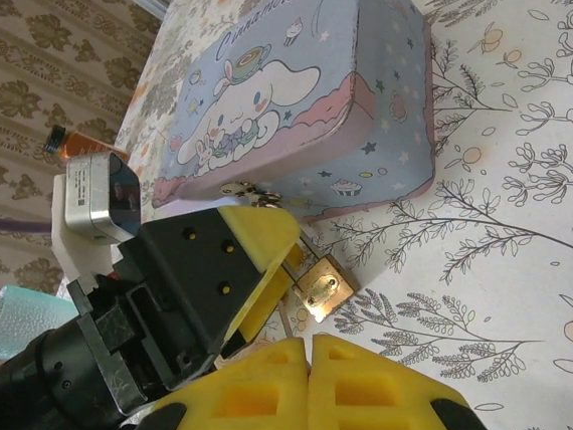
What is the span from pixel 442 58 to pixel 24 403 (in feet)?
0.881

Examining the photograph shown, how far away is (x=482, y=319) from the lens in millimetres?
161

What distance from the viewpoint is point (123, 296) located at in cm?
16.9

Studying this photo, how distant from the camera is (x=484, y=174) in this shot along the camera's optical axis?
0.181m

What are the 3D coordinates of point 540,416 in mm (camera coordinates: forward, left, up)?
(136, -91, -72)

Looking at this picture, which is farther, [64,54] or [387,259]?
[64,54]

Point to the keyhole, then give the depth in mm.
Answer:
(328, 292), 208 mm

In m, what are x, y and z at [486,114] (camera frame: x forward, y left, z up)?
(0.191, -0.100, 0.051)

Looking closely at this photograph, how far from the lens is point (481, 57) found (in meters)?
0.204

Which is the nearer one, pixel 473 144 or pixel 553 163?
pixel 553 163

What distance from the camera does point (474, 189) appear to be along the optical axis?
7.18 inches

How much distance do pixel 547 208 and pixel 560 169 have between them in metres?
0.018

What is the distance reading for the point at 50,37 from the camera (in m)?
0.725

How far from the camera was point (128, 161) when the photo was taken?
61.3 cm

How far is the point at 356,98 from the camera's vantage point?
0.157m

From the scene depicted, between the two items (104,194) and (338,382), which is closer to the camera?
(338,382)

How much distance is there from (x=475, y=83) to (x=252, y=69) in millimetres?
124

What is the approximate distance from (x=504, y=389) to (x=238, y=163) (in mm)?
154
